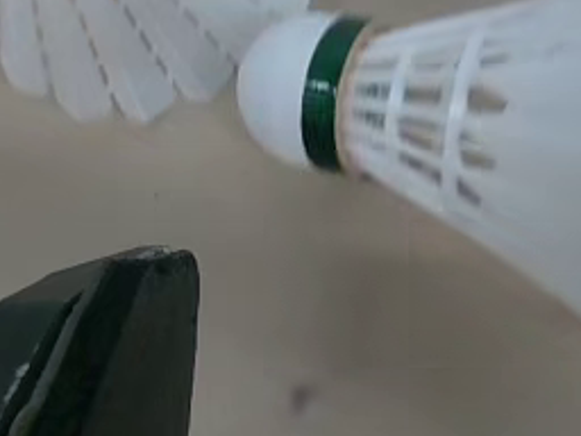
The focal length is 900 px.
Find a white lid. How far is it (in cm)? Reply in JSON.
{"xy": [275, 66], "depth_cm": 13.6}
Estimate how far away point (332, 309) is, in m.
0.135
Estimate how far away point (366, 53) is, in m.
0.135
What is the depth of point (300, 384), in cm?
12.6
